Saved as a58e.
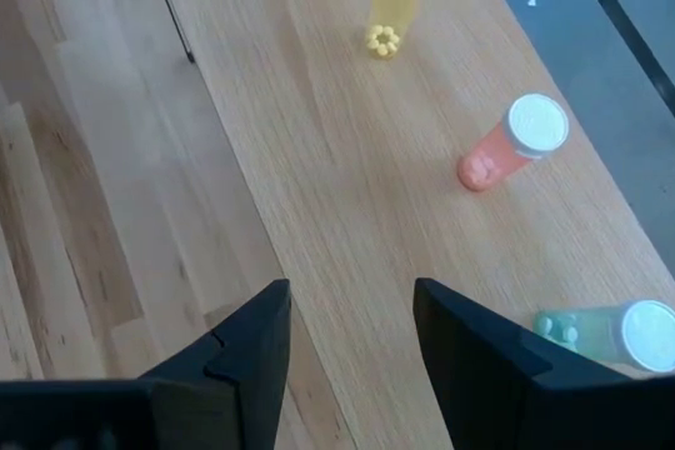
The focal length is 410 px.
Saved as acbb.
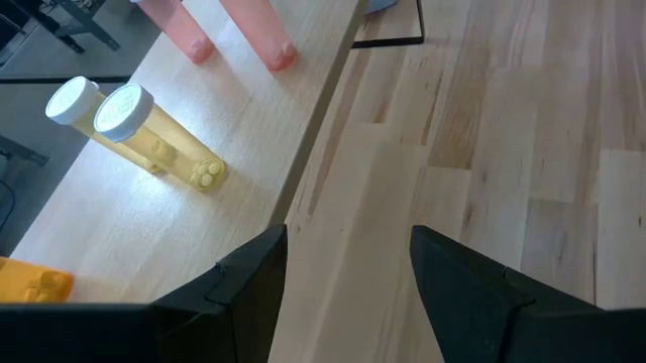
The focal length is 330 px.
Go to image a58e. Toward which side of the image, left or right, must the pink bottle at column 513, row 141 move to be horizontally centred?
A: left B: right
A
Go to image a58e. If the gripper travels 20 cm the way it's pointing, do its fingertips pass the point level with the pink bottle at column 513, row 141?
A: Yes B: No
A
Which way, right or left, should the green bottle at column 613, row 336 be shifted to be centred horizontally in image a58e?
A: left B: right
A
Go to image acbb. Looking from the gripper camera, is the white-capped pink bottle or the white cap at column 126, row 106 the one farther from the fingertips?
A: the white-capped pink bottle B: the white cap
A
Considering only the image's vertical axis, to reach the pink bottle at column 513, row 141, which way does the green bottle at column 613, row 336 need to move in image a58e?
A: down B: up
B
